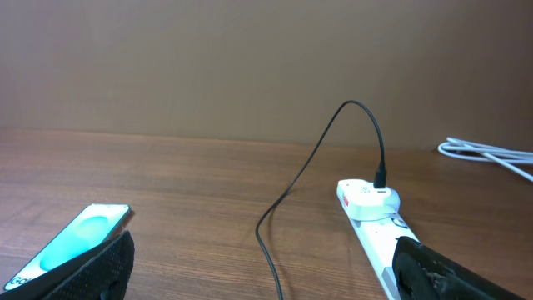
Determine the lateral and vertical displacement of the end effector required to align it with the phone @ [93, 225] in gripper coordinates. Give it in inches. left by 9.2 in and down by 6.9 in
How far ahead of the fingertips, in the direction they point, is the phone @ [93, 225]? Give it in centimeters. 21.7 cm
